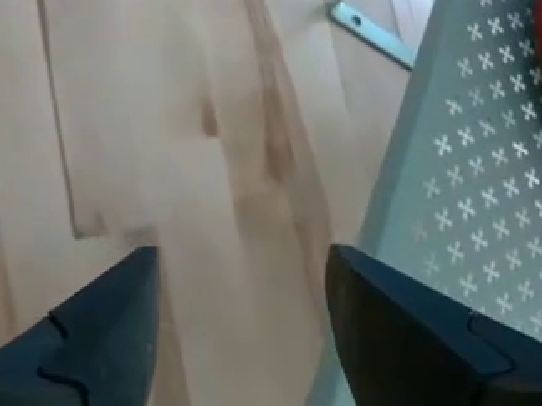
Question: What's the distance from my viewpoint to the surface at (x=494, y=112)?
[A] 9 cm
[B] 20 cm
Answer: B

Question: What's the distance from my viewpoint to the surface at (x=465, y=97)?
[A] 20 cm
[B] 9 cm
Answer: A

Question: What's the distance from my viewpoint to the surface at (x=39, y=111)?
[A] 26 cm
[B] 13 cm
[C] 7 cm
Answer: A

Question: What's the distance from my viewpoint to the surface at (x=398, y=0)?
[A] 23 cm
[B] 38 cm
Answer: B

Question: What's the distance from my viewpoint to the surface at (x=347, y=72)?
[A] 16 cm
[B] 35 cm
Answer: B

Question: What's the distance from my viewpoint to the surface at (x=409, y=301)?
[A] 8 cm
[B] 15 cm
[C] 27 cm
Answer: A

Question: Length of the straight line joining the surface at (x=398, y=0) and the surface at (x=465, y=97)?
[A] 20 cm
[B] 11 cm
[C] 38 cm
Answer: A

